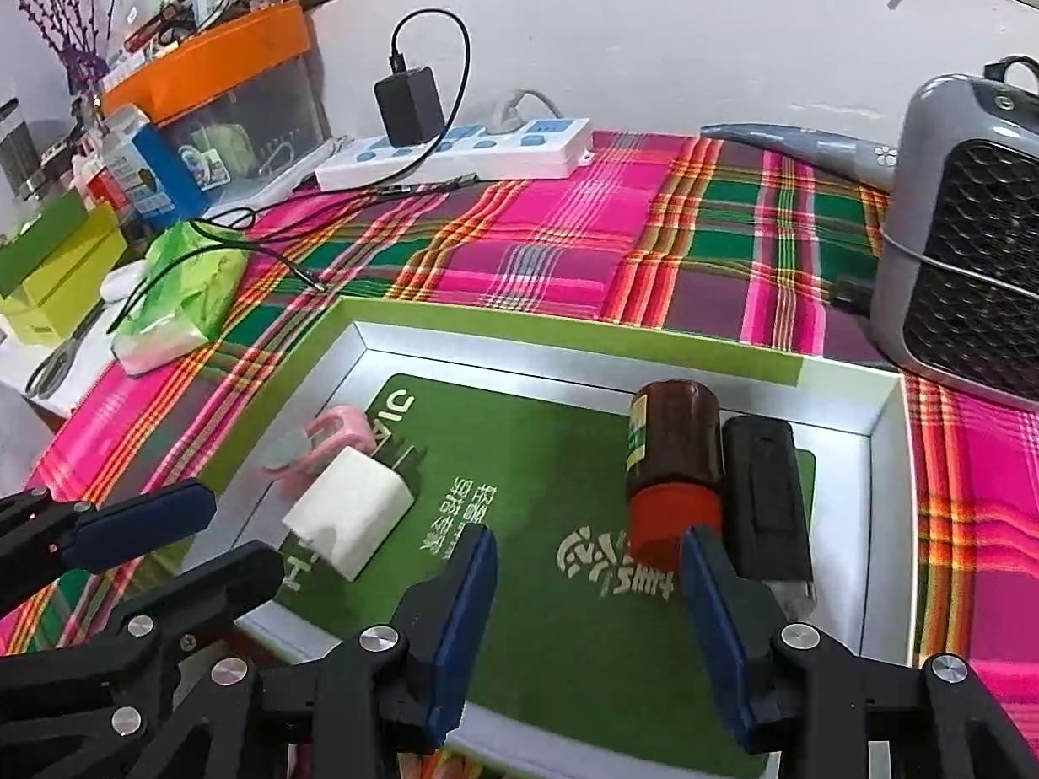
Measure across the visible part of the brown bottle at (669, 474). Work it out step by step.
True size ≈ 2.9 cm
Endpoints: (626, 474), (722, 474)
Size in the image = 722 - 626 = 96 px
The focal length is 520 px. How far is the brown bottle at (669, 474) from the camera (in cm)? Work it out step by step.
Depth = focal length × true size / size in the image = 520 × 2.9 / 96 = 15.7 cm
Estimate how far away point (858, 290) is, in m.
0.229
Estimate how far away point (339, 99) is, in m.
0.538
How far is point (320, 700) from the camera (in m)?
0.060
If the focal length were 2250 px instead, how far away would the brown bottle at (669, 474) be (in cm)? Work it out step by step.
Depth = focal length × true size / size in the image = 2250 × 2.9 / 96 = 68.0 cm
